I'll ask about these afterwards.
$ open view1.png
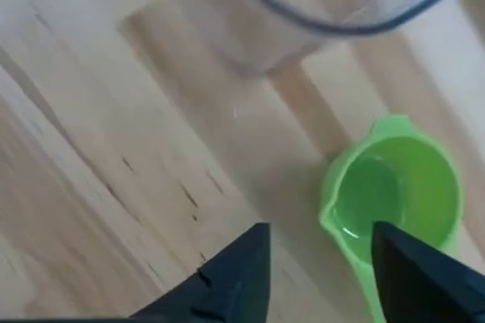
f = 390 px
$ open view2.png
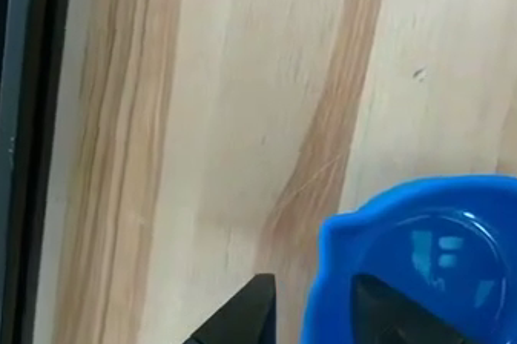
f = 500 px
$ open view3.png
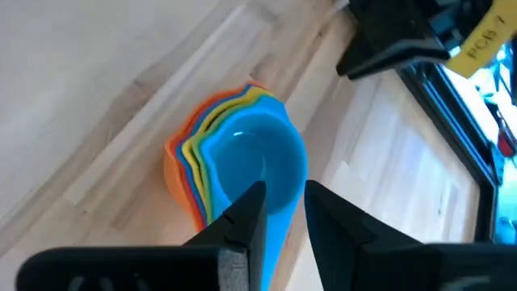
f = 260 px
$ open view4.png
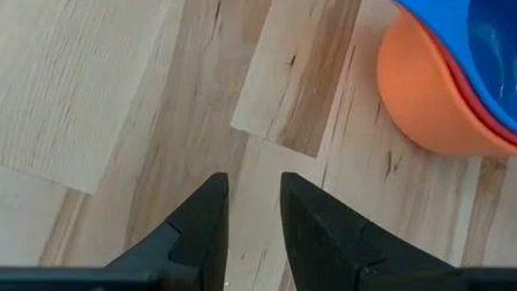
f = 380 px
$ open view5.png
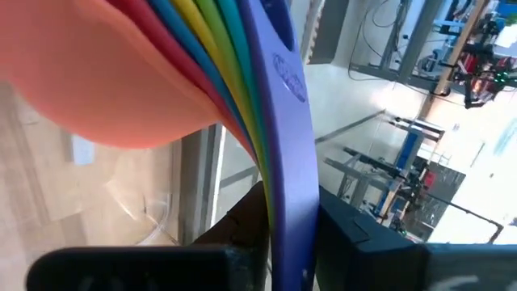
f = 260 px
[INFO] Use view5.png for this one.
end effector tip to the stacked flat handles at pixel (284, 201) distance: 4 cm
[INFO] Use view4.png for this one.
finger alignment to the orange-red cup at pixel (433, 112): 7 cm right, 1 cm up
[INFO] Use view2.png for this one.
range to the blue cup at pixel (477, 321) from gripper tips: 7 cm
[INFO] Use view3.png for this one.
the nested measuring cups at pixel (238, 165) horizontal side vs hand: left
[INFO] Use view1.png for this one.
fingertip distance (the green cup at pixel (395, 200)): 11 cm
